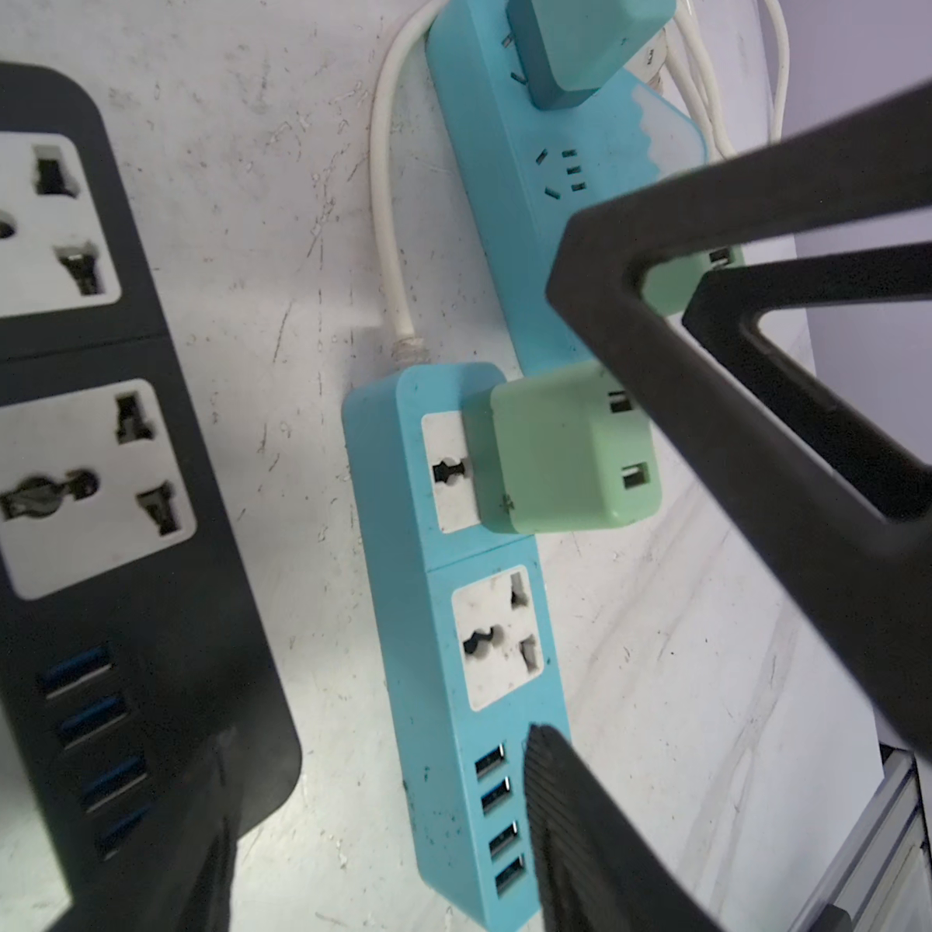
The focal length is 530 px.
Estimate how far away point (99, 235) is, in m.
0.11
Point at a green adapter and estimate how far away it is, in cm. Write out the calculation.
Pixel: (557, 429)
Edges: (547, 373), (574, 529)
Size in the image = √((574 − 547)² + (529 − 373)²) = 158 px
Real size ≈ 3.9 cm
Depth = focal length × real size ÷ size in the image = 530 × 3.9 ÷ 158 = 13.1 cm
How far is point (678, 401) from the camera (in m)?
0.08
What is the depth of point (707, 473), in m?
0.07
